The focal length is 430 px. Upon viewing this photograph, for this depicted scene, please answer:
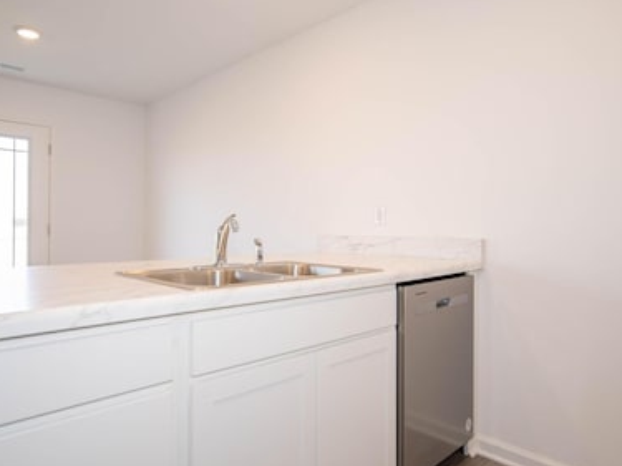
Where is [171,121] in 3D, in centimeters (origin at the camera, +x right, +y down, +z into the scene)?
(-149, -117, 445)

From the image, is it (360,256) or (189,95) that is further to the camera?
(189,95)

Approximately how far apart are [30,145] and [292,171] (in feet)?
9.23

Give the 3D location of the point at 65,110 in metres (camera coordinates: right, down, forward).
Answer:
(-2.56, -1.27, 4.28)

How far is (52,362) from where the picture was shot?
822 mm

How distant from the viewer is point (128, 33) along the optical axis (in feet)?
9.99

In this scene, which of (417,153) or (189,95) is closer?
(417,153)

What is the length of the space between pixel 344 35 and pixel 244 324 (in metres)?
2.24

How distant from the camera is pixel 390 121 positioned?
251cm

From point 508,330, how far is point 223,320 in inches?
59.3

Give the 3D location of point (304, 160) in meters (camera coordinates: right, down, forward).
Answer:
(-0.06, -0.52, 3.05)

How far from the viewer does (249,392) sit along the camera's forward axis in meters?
1.17

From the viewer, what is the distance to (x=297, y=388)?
1304 mm

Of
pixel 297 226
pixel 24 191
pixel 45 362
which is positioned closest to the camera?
pixel 45 362

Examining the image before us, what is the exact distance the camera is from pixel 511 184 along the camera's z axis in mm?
2047

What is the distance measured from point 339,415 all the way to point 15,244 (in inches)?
156

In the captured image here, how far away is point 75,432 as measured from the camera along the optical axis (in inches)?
33.6

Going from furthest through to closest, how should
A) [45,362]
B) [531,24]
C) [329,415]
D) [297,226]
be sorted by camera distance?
[297,226] → [531,24] → [329,415] → [45,362]

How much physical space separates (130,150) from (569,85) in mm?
4283

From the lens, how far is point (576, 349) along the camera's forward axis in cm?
189

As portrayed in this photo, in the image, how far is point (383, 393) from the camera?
162cm

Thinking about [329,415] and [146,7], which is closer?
[329,415]

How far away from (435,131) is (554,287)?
3.09 ft
